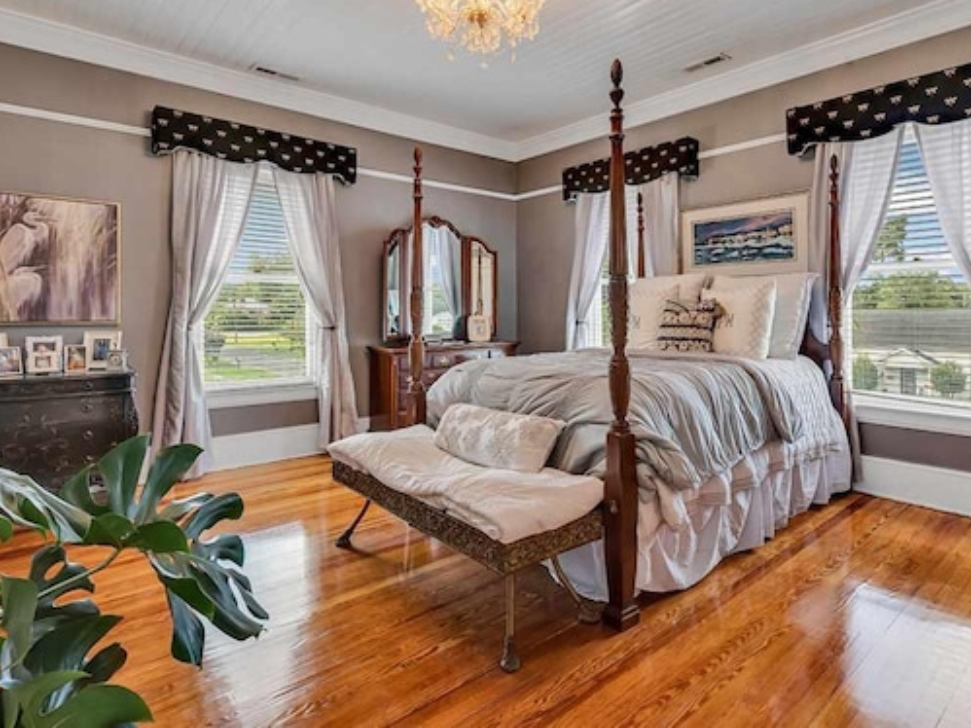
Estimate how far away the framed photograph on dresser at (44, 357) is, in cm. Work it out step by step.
Endpoints: (44, 336), (44, 374)
True size ≈ 22.3 cm
Size in pixels = 374 − 336 = 38 px
Focal length ≈ 610 px
Depth = focal length × true size ÷ size in pixels = 610 × 22.3 ÷ 38 = 358.0 cm
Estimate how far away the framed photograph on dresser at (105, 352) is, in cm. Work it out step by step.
Endpoints: (103, 329), (103, 370)
True size ≈ 24.7 cm
Size in pixels = 370 − 329 = 41 px
Depth = focal length × true size ÷ size in pixels = 610 × 24.7 ÷ 41 = 367.5 cm
